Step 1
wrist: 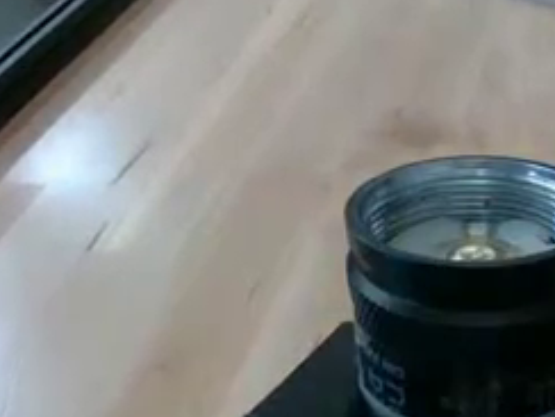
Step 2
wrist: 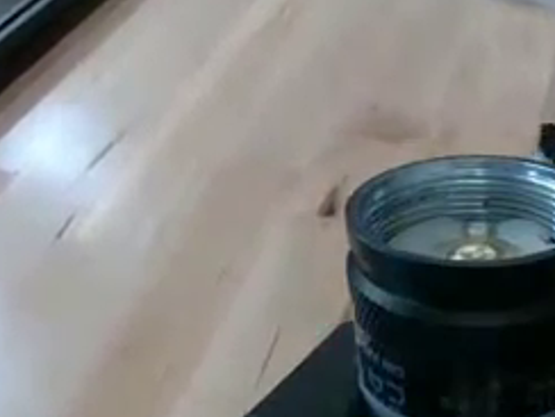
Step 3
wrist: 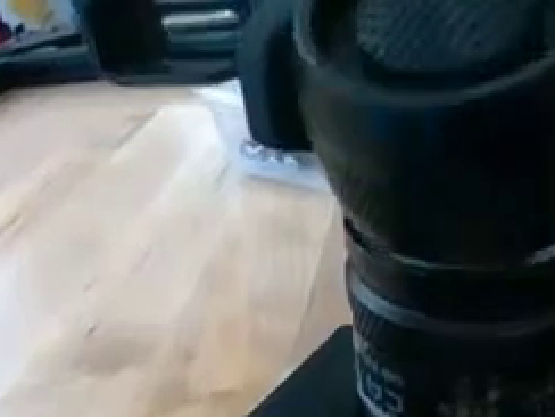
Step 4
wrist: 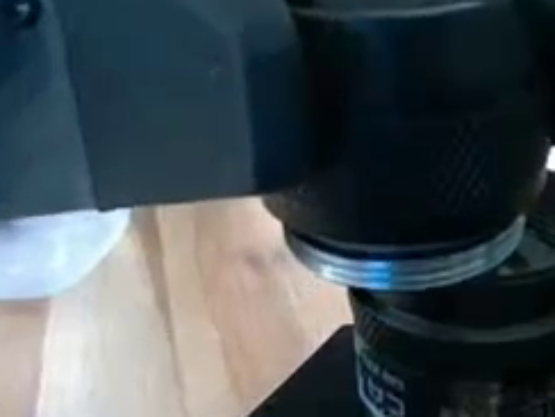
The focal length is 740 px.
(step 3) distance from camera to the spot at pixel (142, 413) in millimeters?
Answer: 220 millimetres
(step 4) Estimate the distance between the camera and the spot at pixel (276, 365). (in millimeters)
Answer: 249 millimetres
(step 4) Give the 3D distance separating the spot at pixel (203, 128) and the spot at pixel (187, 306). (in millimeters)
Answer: 231 millimetres
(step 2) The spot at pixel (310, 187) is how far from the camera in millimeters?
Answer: 291 millimetres
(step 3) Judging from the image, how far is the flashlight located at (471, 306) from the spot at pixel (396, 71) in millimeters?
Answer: 23 millimetres
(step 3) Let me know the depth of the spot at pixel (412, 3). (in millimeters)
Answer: 63 millimetres
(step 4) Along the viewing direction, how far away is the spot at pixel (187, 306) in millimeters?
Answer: 288 millimetres
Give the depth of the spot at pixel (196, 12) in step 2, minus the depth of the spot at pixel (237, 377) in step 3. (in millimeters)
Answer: 197 millimetres
